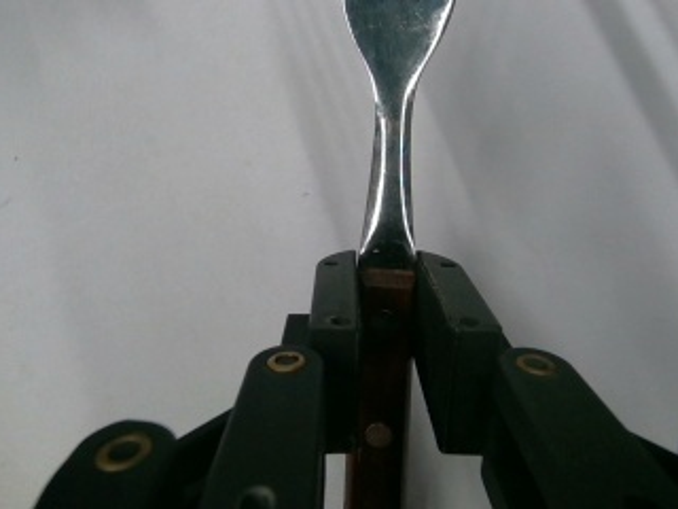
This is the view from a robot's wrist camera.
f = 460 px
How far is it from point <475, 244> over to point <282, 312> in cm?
6.1 centimeters
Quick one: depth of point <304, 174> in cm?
14.6 centimeters
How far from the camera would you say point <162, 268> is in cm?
14.9 centimeters
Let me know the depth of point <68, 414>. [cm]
14.7 centimeters
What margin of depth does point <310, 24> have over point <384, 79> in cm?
5.9 centimeters
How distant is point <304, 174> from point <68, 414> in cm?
10.7 centimeters
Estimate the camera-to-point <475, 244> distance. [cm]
13.6 centimeters
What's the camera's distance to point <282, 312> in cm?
14.1 centimeters
